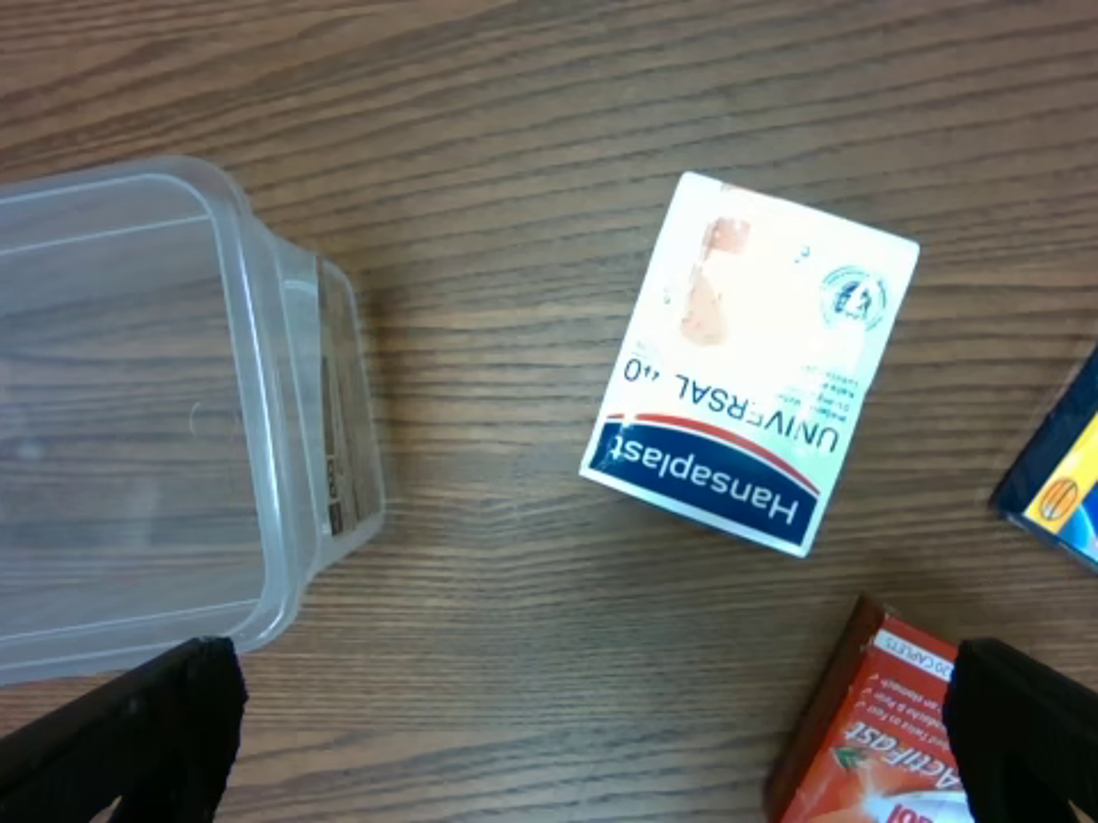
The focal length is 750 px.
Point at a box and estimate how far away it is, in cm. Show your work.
Location: (776, 282)
Edges: (692, 517), (802, 206)
Size in pixels = sqrt((802 - 692)^2 + (517 - 206)^2) = 330 px
Physical size ≈ 10.6 cm
Distance from the camera = focal length * physical size / size in pixels = 750 * 10.6 / 330 = 24.1 cm
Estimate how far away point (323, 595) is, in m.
0.296
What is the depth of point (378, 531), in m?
0.293
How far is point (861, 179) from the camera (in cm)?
27.0
